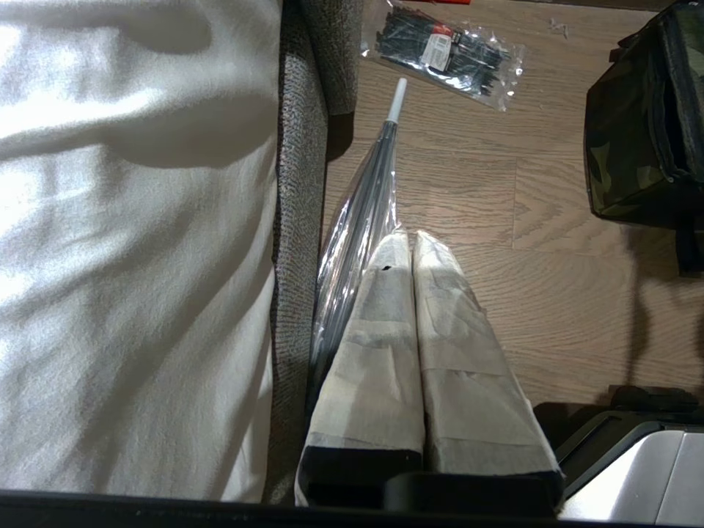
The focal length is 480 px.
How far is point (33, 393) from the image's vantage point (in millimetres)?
117

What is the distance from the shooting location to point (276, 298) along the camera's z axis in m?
0.341

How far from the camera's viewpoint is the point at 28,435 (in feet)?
0.381

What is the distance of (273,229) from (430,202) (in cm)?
38.0

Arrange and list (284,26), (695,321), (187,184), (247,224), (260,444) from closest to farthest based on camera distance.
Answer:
1. (187,184)
2. (247,224)
3. (260,444)
4. (284,26)
5. (695,321)

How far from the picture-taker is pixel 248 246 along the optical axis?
0.257 meters

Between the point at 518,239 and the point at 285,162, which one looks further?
the point at 518,239

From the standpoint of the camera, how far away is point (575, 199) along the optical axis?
2.174 ft

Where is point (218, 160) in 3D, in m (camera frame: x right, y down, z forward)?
(-0.060, -0.046, 0.215)

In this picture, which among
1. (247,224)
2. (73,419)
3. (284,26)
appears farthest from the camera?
(284,26)

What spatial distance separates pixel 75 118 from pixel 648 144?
1.884ft

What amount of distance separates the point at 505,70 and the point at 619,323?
39.5 cm

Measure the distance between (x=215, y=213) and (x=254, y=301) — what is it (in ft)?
0.288

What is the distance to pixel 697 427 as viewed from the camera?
0.374 m

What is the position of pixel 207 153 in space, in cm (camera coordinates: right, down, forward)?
(-6.0, -4.6, 20.0)

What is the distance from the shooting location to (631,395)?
0.621m

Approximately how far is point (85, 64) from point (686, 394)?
0.765m

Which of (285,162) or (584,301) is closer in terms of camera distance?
(285,162)

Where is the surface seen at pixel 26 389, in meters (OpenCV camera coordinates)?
(-0.079, 0.031, 0.116)

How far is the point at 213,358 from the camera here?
0.231m

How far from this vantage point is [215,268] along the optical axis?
21.1 cm

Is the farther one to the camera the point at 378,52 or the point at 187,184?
the point at 378,52

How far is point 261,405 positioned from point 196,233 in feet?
0.448
